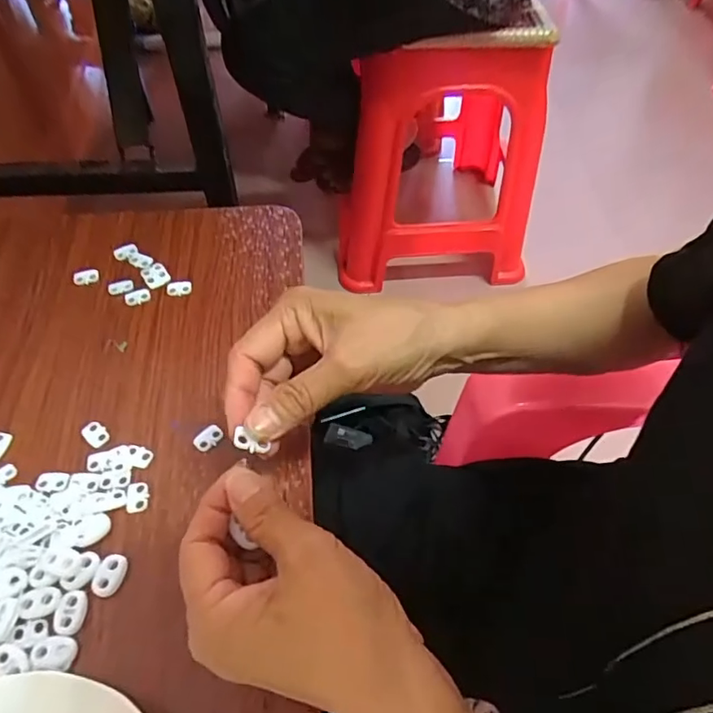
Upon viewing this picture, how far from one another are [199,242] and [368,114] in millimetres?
588

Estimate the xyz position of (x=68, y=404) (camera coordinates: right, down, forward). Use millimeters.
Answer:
(-198, 33, 374)

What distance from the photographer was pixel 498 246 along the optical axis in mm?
1073

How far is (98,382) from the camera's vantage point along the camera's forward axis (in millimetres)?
385

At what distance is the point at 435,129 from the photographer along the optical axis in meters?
1.297

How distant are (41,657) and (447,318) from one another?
0.279 metres

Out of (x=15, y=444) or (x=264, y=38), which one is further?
(x=264, y=38)

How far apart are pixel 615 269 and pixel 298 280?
24.4 cm

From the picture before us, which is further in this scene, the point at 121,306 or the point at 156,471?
the point at 121,306

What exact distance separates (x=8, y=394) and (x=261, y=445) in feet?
0.768

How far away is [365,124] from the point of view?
0.944 metres

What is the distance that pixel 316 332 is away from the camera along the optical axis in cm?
28.7

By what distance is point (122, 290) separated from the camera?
1.414 ft

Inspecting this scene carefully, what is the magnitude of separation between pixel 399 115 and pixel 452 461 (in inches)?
26.24

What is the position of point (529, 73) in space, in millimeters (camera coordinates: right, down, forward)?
(278, -454, 872)

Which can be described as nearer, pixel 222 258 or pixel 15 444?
pixel 15 444

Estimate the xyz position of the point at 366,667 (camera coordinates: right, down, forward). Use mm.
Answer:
(4, 113, 198)

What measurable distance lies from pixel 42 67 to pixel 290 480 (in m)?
1.646

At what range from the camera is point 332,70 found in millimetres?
896

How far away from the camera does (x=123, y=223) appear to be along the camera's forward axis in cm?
47.3

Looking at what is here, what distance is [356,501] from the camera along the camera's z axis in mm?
452

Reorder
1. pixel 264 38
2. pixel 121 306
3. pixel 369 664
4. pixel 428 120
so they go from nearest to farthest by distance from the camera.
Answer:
pixel 369 664, pixel 121 306, pixel 264 38, pixel 428 120

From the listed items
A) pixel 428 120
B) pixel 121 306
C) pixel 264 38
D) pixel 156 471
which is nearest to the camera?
pixel 156 471
